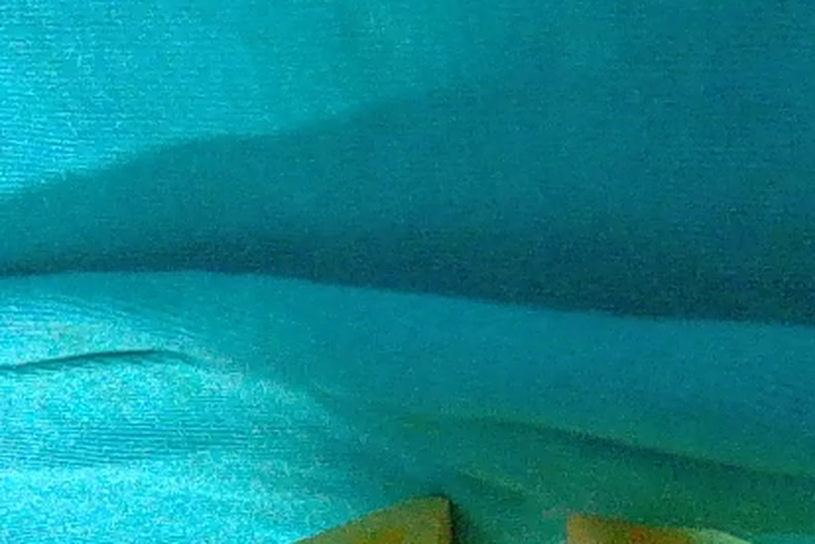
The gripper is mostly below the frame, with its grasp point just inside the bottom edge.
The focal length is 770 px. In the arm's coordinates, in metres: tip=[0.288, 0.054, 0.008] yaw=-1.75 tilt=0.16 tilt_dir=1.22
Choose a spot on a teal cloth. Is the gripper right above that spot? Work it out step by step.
Teal cloth: at (532, 146)
Going straight down, the gripper lands at: (518, 534)
Offset right in the image ≈ 0.001 m
Offset up in the image ≈ 0.047 m
Image right, in the arm's axes = (cos(yaw), sin(yaw)) = (cos(-1.75), sin(-1.75)) = (-0.178, -0.984)
Image up, in the arm's axes = (-sin(yaw), cos(yaw)) = (0.984, -0.178)
Move = offset right * image right + offset up * image up = 0.001 * (-0.178, -0.984) + 0.047 * (0.984, -0.178) = (0.046, -0.009) m
Goal = tip + move = (0.288, 0.054) + (0.046, -0.009) = (0.334, 0.045) m
Length of the move = sqrt(0.046^2 + (-0.009)^2) = 0.047 m
Lined up (within 0.02 m)? 0.047 >= 0.02, so no
